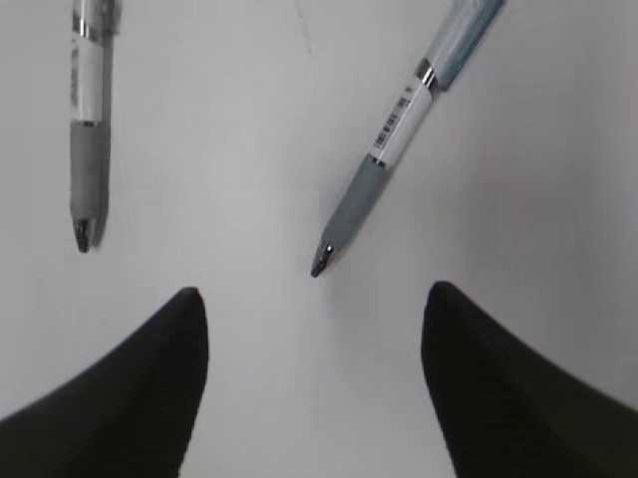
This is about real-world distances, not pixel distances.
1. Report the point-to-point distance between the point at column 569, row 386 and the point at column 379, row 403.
That's roughly 6.1 in.
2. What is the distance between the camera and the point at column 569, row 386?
It's roughly 3.0 in from the lens.
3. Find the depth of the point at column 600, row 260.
The depth is 7.8 in.
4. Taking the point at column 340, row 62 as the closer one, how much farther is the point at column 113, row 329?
Approximately 1.3 in.
